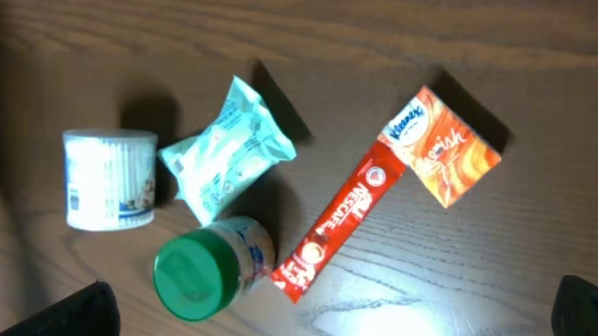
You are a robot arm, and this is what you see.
Scanning this photo from bottom to top, which do you reach first, the green-lidded bottle at (213, 262) or the pale green wipes pouch?
Answer: the green-lidded bottle
With y pointing up, when moving the mouse from the pale green wipes pouch to the green-lidded bottle at (213, 262), is the vertical offset negative or positive?
Answer: negative
